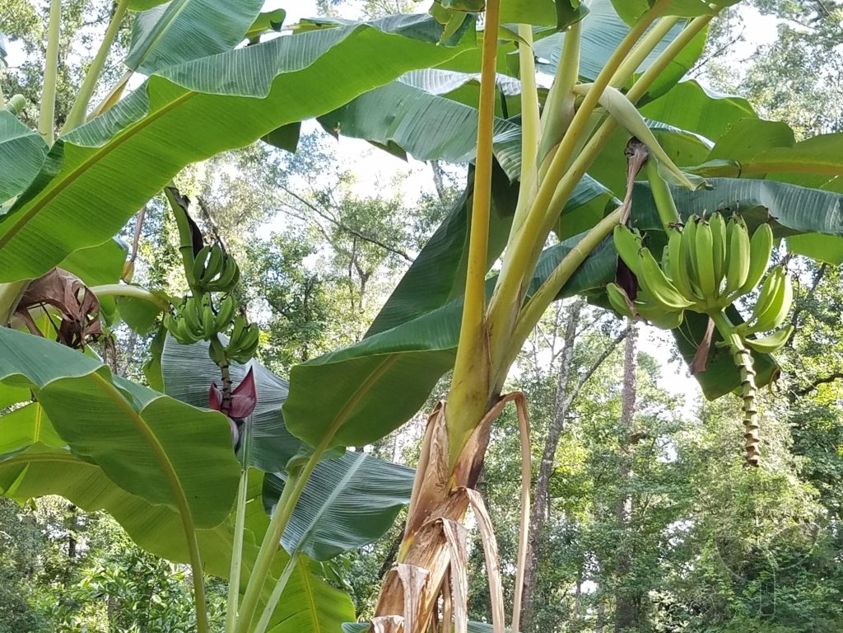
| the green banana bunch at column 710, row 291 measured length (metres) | 0.49 |
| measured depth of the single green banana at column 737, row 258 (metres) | 2.09 |
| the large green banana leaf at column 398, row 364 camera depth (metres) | 2.76 |
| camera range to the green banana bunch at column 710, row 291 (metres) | 2.08 |
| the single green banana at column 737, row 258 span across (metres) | 0.04 |
